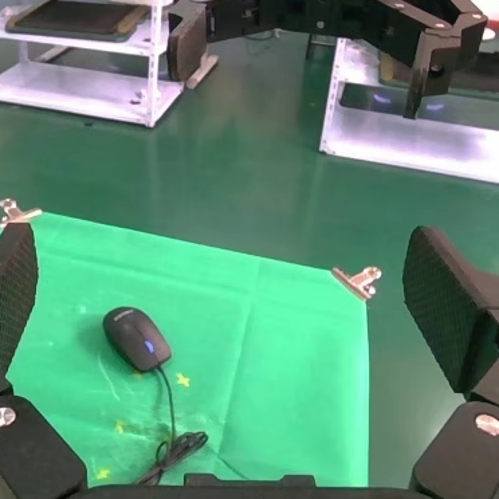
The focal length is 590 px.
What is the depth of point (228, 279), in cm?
85.2
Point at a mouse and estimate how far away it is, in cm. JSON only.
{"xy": [134, 334], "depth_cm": 71.3}
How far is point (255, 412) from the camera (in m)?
0.67
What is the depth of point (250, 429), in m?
0.65
